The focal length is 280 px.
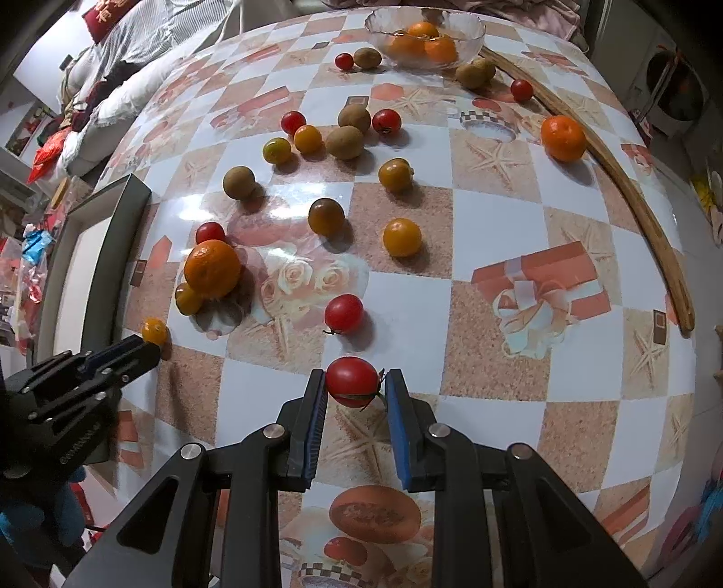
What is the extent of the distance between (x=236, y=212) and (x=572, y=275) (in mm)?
240

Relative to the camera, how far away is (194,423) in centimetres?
15.9

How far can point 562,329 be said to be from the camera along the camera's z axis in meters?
0.131

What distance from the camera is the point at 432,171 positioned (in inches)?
6.59

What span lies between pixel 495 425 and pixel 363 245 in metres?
0.129

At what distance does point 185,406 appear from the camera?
16.3 cm

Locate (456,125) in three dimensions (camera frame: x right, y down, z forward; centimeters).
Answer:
(7.9, -14.3, 17.3)

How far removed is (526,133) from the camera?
0.163 m

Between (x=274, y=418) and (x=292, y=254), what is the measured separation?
0.101 metres

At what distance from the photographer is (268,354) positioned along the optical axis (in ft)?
0.525

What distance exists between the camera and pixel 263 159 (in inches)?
7.74

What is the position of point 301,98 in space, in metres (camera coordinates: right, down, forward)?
(-0.052, -0.203, 0.209)

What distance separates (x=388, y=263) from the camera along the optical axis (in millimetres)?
159

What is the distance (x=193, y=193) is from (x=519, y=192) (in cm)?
26.4

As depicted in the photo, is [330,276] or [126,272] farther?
[126,272]

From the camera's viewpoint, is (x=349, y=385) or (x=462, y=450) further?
(x=349, y=385)

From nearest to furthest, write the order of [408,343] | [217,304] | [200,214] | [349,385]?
[349,385]
[408,343]
[217,304]
[200,214]

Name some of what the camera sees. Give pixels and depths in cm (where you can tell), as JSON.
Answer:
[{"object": "glass bowl", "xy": [470, 31]}, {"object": "curved wooden stick", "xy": [632, 190]}, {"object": "red tomato", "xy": [352, 380], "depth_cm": 11.0}, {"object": "loose orange", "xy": [563, 138], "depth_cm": 13.0}]
